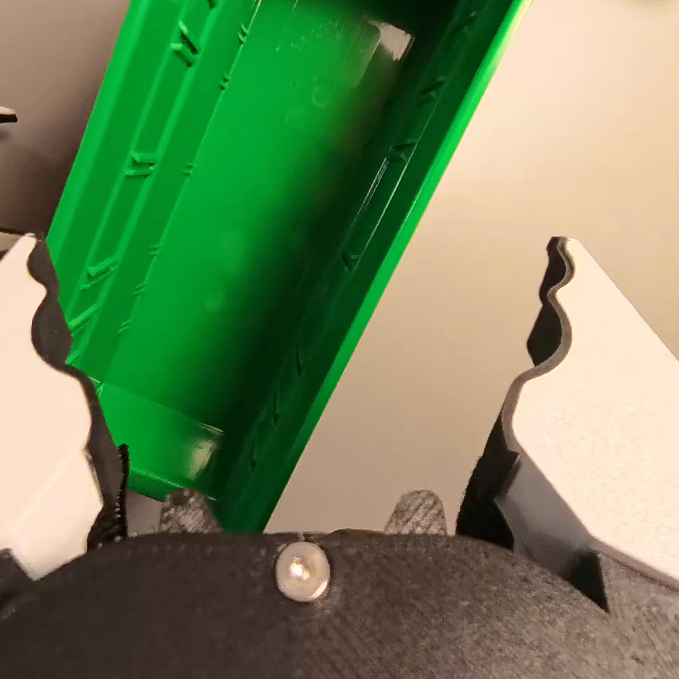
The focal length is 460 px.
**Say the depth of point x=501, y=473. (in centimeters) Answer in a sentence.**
It's about 7.7 cm away.

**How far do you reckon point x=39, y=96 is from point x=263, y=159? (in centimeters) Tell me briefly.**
About 19.1 cm, straight-line.

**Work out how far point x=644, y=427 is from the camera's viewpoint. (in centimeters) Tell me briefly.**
Around 8.0 cm.

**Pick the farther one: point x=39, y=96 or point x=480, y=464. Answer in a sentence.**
I think point x=39, y=96.

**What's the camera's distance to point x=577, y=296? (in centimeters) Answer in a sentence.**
It's about 10.4 cm away.

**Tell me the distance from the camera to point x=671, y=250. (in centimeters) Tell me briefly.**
35.4 cm from the camera.

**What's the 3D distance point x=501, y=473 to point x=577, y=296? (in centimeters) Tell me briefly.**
Approximately 4.9 cm.

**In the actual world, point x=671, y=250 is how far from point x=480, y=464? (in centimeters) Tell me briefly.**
Roughly 36.1 cm in a straight line.

